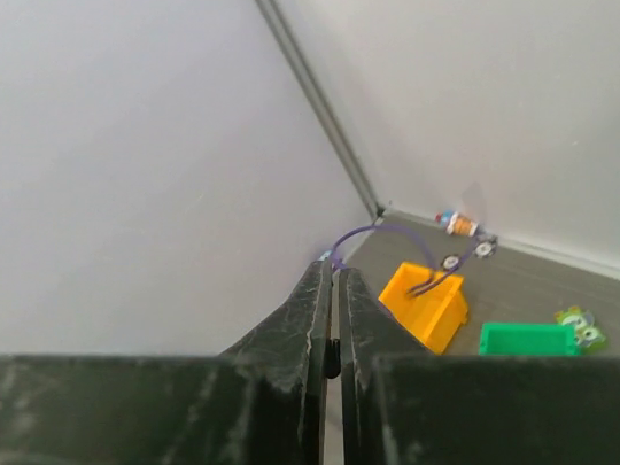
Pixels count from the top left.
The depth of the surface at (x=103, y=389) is 3 cm.
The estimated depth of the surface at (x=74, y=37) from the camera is 70 cm.
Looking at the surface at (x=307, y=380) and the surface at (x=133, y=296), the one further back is the surface at (x=133, y=296).
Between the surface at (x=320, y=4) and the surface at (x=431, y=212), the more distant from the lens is the surface at (x=431, y=212).
